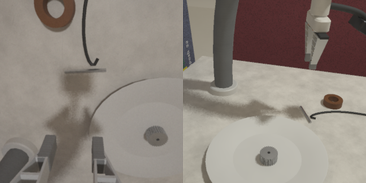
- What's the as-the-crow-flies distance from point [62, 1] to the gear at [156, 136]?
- Looks like 29.5 centimetres.
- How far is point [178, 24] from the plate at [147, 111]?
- ~15.7 centimetres
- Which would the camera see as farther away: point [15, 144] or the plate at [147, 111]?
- Point [15, 144] sits farther back.
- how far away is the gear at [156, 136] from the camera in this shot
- Depth: 28.8 centimetres.
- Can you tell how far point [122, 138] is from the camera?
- It's about 32.4 centimetres away.
